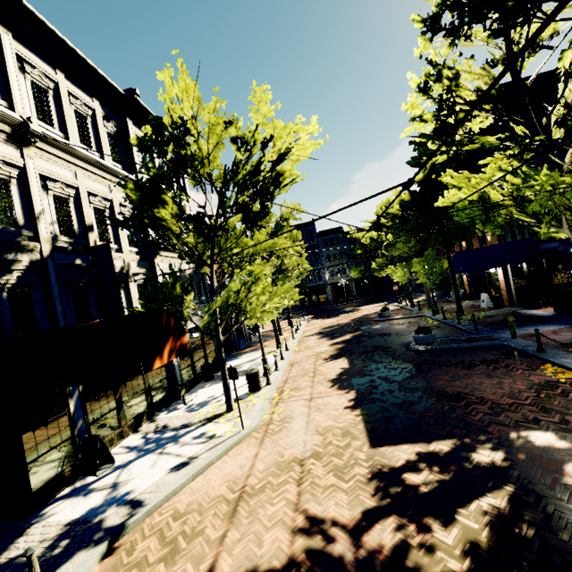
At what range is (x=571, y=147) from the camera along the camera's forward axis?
2.79m

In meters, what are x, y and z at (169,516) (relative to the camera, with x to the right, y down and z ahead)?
(-2.47, 4.88, 6.07)

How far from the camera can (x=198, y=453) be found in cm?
809

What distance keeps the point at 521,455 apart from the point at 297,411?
604 cm

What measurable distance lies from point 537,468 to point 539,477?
0.27 metres

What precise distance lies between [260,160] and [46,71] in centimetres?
788

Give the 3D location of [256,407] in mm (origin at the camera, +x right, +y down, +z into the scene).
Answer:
(-1099, 4479, 10500)

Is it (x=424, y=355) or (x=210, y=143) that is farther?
(x=424, y=355)

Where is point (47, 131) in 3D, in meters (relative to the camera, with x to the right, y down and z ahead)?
(-7.52, -4.87, 9.03)

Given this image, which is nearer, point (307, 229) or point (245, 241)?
point (245, 241)

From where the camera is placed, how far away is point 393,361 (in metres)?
13.1

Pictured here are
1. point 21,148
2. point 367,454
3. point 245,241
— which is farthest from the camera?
point 245,241

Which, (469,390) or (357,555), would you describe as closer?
(357,555)

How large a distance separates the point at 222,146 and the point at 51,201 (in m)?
5.70

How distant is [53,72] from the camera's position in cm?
989

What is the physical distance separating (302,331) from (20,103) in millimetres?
22275

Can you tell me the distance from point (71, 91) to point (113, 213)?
176 inches

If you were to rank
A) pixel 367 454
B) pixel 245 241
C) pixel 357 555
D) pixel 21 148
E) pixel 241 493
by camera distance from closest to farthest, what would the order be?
1. pixel 357 555
2. pixel 241 493
3. pixel 367 454
4. pixel 21 148
5. pixel 245 241

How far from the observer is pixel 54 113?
32.1 ft

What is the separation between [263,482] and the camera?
6.55m

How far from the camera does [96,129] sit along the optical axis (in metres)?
11.6

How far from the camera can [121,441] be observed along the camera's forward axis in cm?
988

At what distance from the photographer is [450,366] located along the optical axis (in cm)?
1112
